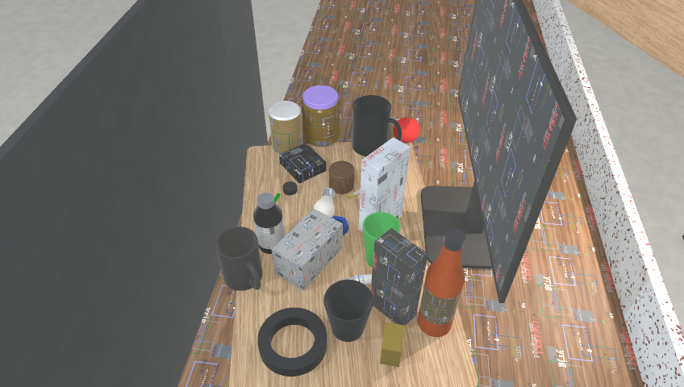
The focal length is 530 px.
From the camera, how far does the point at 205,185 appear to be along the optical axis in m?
1.725

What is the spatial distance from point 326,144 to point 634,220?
0.667 meters

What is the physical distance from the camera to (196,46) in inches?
60.55

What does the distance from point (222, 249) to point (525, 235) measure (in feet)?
1.763

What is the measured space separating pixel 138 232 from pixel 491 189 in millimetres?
866

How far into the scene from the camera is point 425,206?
111.5 centimetres

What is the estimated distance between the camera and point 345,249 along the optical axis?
104.3 centimetres

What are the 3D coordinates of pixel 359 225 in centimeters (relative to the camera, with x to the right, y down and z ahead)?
(3.5, 6.5, 106.9)

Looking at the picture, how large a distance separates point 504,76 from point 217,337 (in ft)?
2.096

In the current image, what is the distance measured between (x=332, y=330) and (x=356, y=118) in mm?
503

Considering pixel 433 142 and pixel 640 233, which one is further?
pixel 433 142

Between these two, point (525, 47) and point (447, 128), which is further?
point (447, 128)

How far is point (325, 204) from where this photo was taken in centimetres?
107.1

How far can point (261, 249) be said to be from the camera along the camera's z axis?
3.391 ft

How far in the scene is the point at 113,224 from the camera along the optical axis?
3.833ft

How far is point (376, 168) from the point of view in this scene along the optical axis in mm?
930

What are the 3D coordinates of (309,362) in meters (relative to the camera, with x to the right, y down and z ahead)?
(-0.053, 0.272, 0.845)

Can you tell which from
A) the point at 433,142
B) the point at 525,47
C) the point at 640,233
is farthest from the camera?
the point at 433,142

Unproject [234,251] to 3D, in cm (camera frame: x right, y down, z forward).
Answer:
(-20.4, 11.1, 99.6)

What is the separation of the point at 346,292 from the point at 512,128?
0.384m

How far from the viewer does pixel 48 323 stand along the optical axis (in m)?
0.973

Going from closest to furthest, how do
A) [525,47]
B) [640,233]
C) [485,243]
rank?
1. [525,47]
2. [640,233]
3. [485,243]
